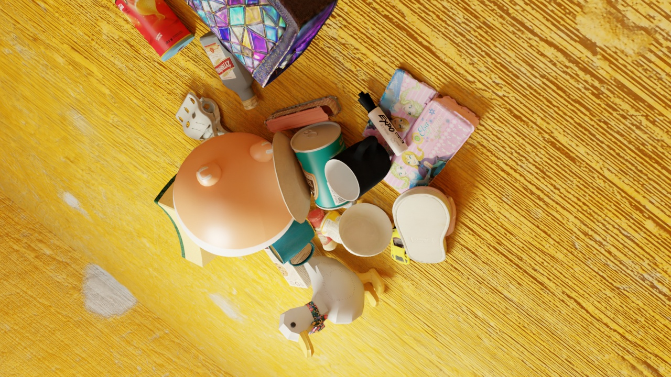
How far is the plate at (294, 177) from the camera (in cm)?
95.8
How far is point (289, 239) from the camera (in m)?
1.105
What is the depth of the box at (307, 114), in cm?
93.7
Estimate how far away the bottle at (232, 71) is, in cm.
94.7
